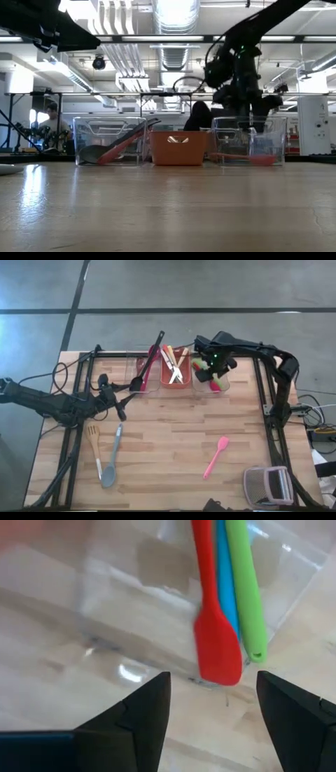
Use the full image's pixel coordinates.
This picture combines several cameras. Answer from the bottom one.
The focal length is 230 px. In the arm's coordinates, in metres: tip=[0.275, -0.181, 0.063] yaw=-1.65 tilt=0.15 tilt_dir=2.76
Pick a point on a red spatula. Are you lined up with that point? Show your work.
Red spatula: pixel (215, 639)
Going straight down, the gripper lands at: (215, 629)
Offset right in the image ≈ 0.001 m
Offset up in the image ≈ -0.009 m
Image right, in the arm's axes = (cos(yaw), sin(yaw)) = (cos(-1.65), sin(-1.65)) = (-0.079, -0.997)
Image up, in the arm's axes = (-sin(yaw), cos(yaw)) = (0.997, -0.079)
Move = offset right × image right + offset up × image up = 0.001 × (-0.079, -0.997) + (-0.009) × (0.997, -0.079) = (-0.009, 0.000) m
Goal = tip + move = (0.275, -0.181) + (-0.009, 0.000) = (0.266, -0.181) m
Length of the move = √((-0.009)² + 0.000²) = 0.009 m
Lined up (within 0.02 m)? 0.009 < 0.02, so yes
